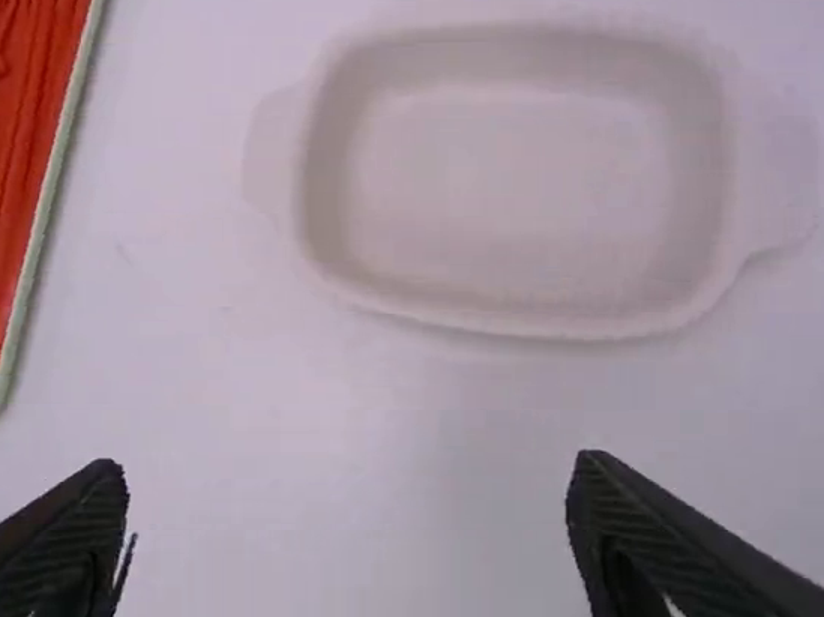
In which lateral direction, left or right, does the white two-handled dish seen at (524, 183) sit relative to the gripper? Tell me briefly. Right, judging by the image.
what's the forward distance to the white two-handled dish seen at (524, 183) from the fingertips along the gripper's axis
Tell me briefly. Something like 21 centimetres.
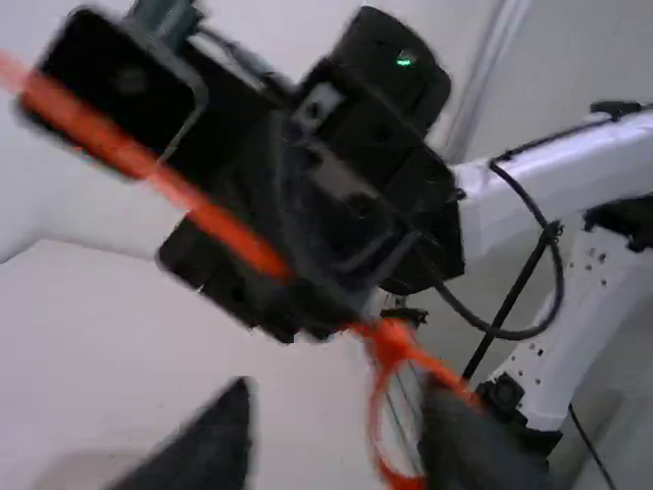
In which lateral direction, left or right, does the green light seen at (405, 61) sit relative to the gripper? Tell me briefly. Right, judging by the image.
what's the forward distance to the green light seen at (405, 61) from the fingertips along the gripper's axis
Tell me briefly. Something like 16 centimetres.
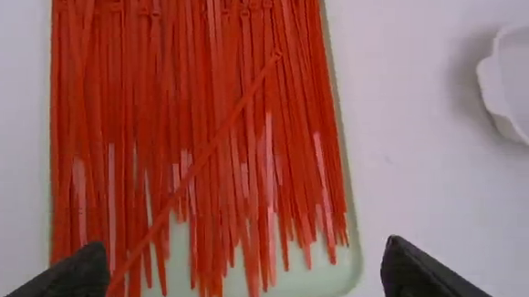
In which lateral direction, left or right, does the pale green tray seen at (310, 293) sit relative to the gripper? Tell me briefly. Right, judging by the image.
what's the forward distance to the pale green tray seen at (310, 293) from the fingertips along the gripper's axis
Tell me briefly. Something like 15 centimetres.
